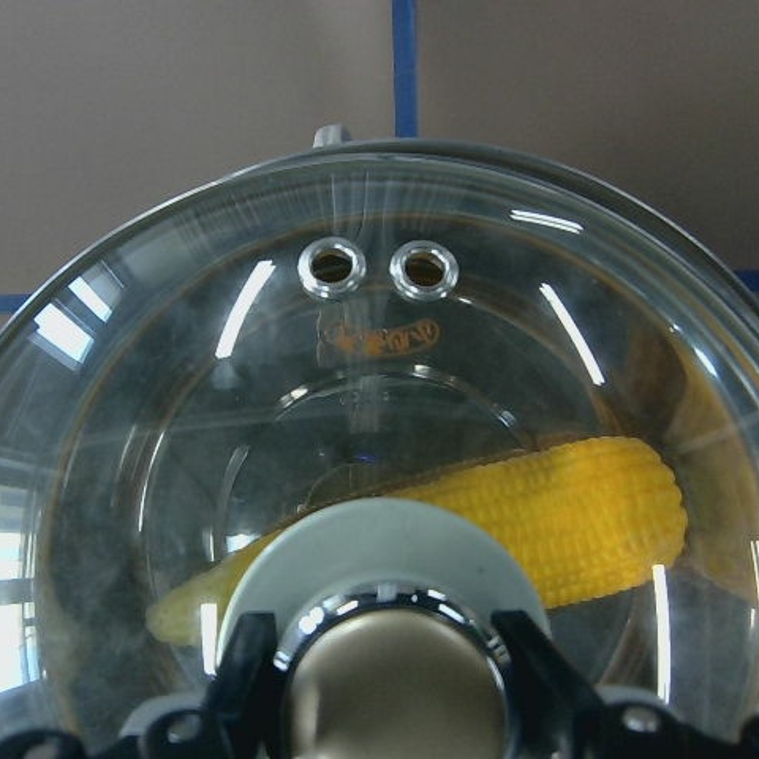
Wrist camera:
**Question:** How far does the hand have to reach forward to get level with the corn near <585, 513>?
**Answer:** 7.1 cm

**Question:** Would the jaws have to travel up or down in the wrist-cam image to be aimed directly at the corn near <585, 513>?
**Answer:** up

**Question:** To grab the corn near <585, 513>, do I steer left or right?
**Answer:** right

